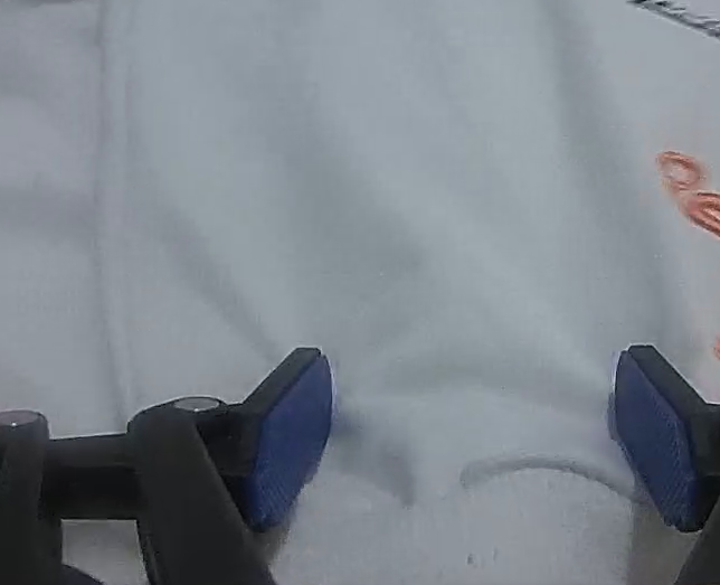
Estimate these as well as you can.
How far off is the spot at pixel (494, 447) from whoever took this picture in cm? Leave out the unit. 14.0
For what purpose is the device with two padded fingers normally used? Grasping and holding objects.
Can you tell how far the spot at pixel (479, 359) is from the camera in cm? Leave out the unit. 15.3
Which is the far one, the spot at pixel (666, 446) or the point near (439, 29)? point near (439, 29)
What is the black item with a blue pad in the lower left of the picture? It is one of the fingers of a gripper.
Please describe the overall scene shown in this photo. A black gripper with two blue-padded fingers is positioned over a pale, whitish fabric with soft folds and creases. Some orange-red markings are visible on a light surface at the right edge. A small part of a dark, silvery object appears in the top right corner.
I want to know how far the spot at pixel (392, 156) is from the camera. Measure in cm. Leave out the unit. 19.0
